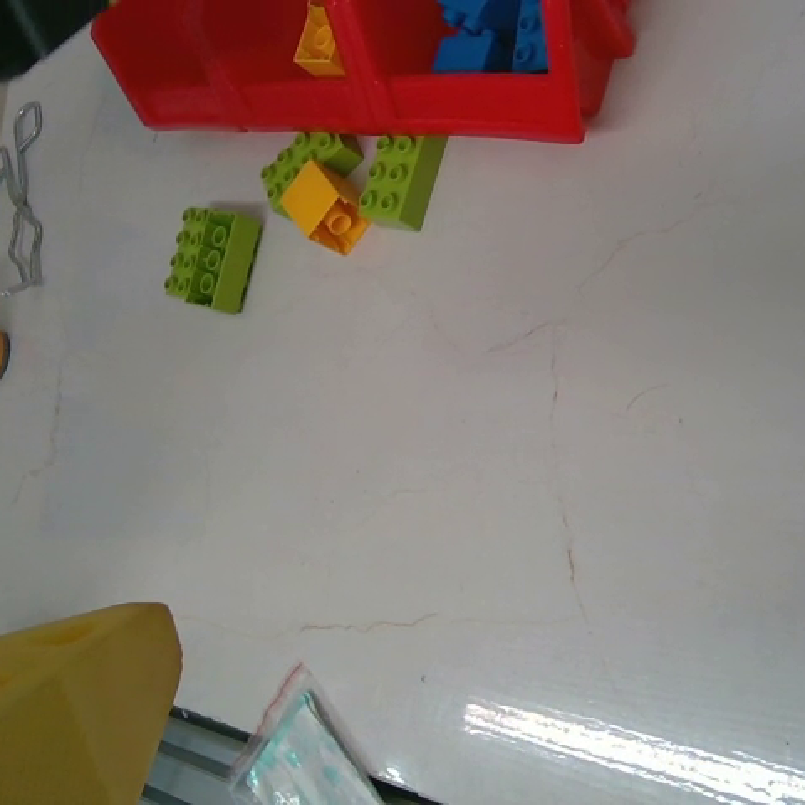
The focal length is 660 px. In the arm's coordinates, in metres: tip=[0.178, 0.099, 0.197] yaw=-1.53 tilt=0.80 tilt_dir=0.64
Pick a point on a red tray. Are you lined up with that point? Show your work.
Red tray: at (247, 76)
Going straight down, the gripper lands at: (747, 562)
Offset right in the picture ≈ -0.255 m
Offset up in the picture ≈ 0.270 m
Picture right, in the arm's axes = (cos(yaw), sin(yaw)) = (cos(-1.53), sin(-1.53)) = (0.041, -0.999)
Picture up, in the arm's axes = (-sin(yaw), cos(yaw)) = (0.999, 0.041)
Move = offset right * picture right + offset up * picture up = -0.255 * (0.041, -0.999) + 0.270 * (0.999, 0.041) = (0.259, 0.266) m
Target = tip + move = (0.178, 0.099) + (0.259, 0.266) = (0.437, 0.365) m
Length of the move = sqrt(0.259^2 + 0.266^2) = 0.371 m
Lined up (within 0.02 m)? 0.371 >= 0.02, so no
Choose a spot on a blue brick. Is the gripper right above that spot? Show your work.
Blue brick: at (462, 54)
Going straight down, the gripper lands at: (747, 562)
Offset right in the picture ≈ -0.113 m
Offset up in the picture ≈ 0.238 m
Picture right, in the arm's axes = (cos(yaw), sin(yaw)) = (cos(-1.53), sin(-1.53)) = (0.041, -0.999)
Picture up, in the arm's axes = (-sin(yaw), cos(yaw)) = (0.999, 0.041)
Move = offset right * picture right + offset up * picture up = -0.113 * (0.041, -0.999) + 0.238 * (0.999, 0.041) = (0.233, 0.123) m
Target = tip + move = (0.178, 0.099) + (0.233, 0.123) = (0.411, 0.222) m
Length of the move = sqrt(0.233^2 + 0.123^2) = 0.263 m
Lined up (within 0.02 m)? 0.263 >= 0.02, so no
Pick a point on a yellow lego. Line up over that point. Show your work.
Yellow lego: at (321, 202)
Going straight down, the gripper lands at: (747, 562)
Offset right in the picture ≈ -0.211 m
Offset up in the picture ≈ 0.188 m
Picture right, in the arm's axes = (cos(yaw), sin(yaw)) = (cos(-1.53), sin(-1.53)) = (0.041, -0.999)
Picture up, in the arm's axes = (-sin(yaw), cos(yaw)) = (0.999, 0.041)
Move = offset right * picture right + offset up * picture up = -0.211 * (0.041, -0.999) + 0.188 * (0.999, 0.041) = (0.179, 0.218) m
Target = tip + move = (0.178, 0.099) + (0.179, 0.218) = (0.357, 0.317) m
Length of the move = sqrt(0.179^2 + 0.218^2) = 0.282 m
Already lined up (within 0.02 m)? 0.282 >= 0.02, so no
